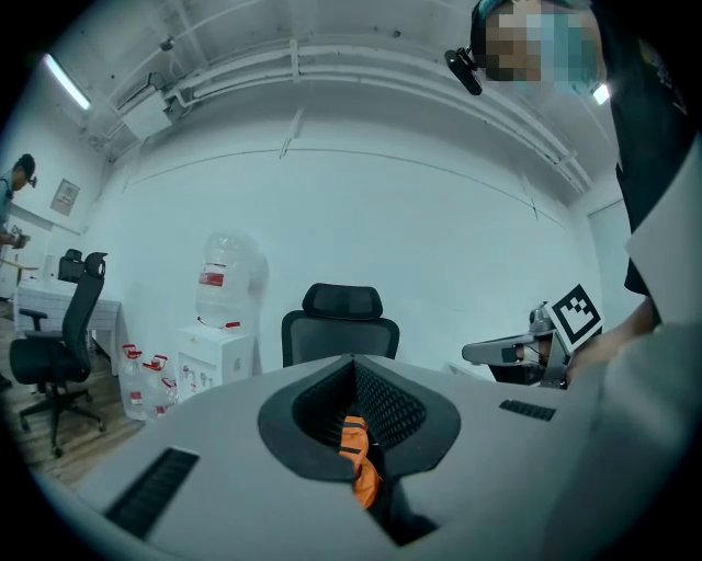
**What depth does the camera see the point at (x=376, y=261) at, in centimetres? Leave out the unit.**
95.7

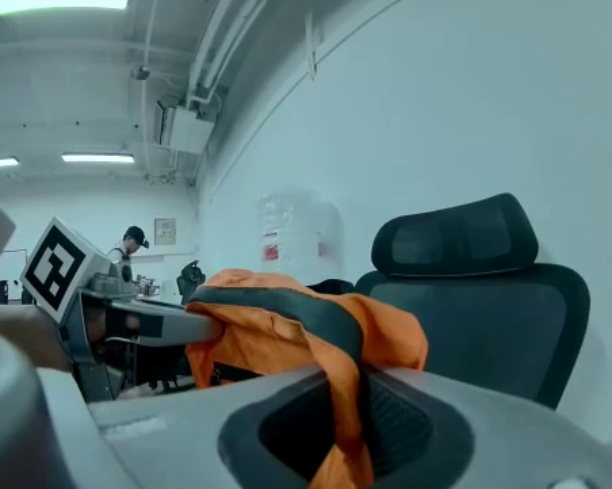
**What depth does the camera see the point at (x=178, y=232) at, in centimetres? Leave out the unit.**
446.6

